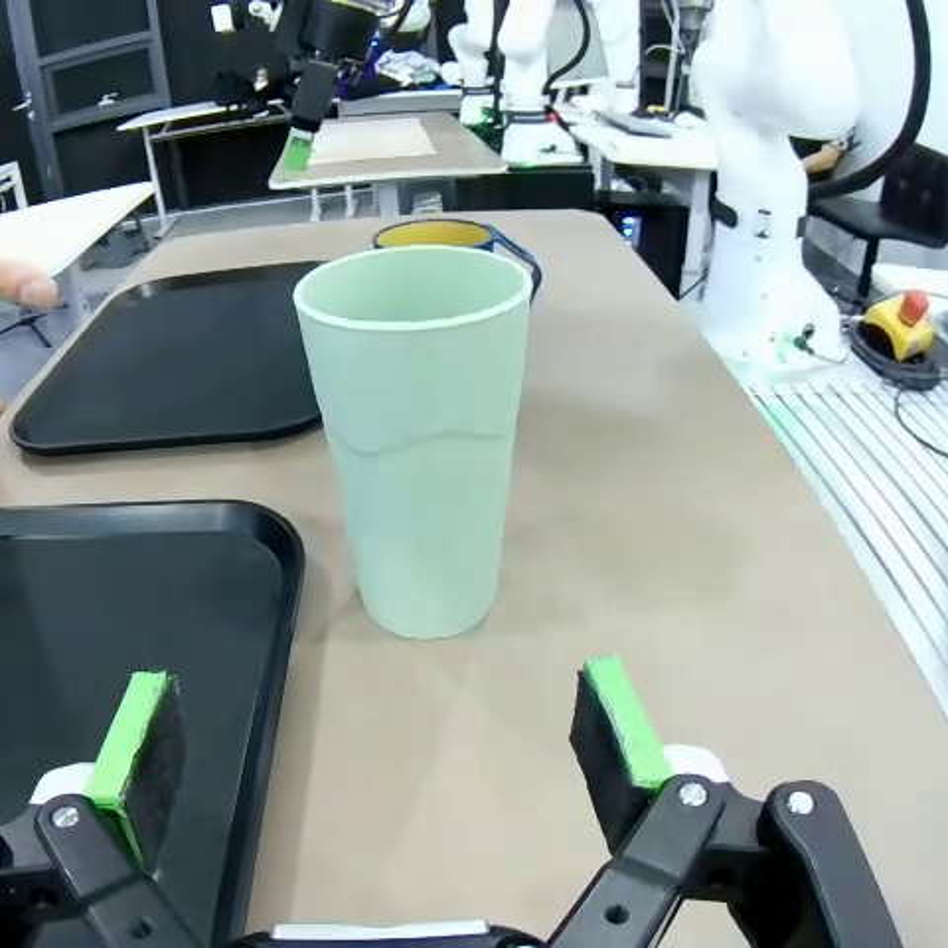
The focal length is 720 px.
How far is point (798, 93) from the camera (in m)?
0.557
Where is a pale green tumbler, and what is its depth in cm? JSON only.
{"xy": [415, 330], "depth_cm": 22.1}
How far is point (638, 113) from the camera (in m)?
2.261
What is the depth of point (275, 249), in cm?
83.0
